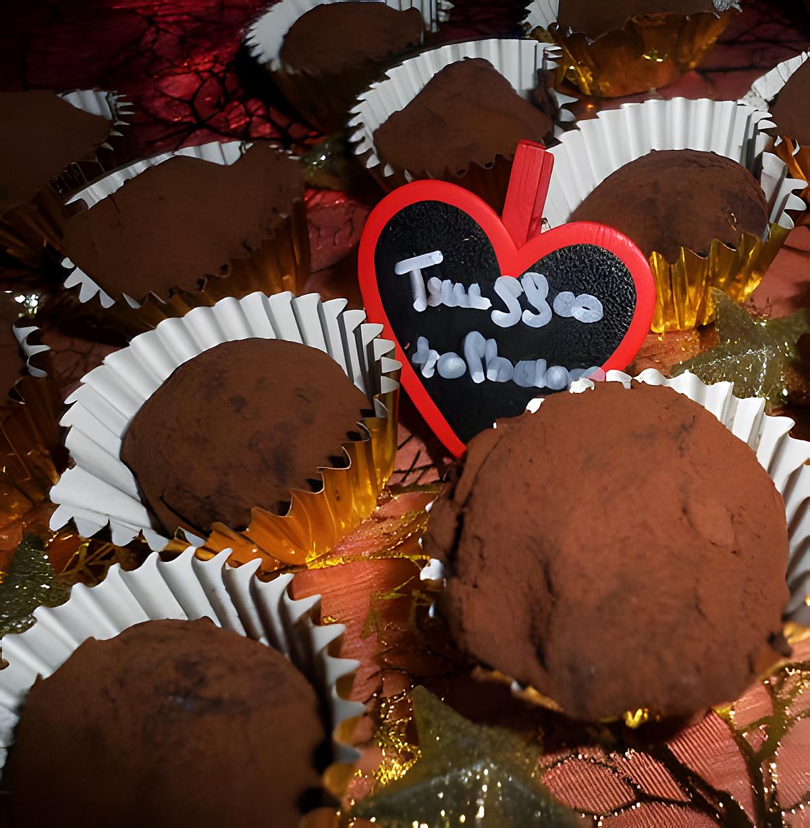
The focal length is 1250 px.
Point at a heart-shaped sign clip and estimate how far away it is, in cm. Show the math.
Pixel: (498, 296)
Edges: (362, 281), (652, 314)
Size in pixels = √((652 − 362)² + (314 − 281)²) = 292 px
Actual size ≈ 3.3 cm
Depth = focal length × actual size / size in pixels = 1250 × 3.3 / 292 = 14.1 cm
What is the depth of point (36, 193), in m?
0.176
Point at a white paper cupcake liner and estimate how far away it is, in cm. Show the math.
Pixel: (154, 365)
Edges: (50, 491), (345, 302)
Size in pixels = √((345 − 50)² + (491 − 302)²) = 350 px
Actual size ≈ 4.3 cm
Depth = focal length × actual size / size in pixels = 1250 × 4.3 / 350 = 15.4 cm
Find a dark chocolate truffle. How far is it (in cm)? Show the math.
Pixel: (615, 554)
Edges: (439, 499), (781, 606)
Size in pixels = √((781 − 439)² + (606 − 499)²) = 358 px
Actual size ≈ 3.3 cm
Depth = focal length × actual size / size in pixels = 1250 × 3.3 / 358 = 11.5 cm
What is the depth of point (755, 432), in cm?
13.3
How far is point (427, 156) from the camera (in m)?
0.177
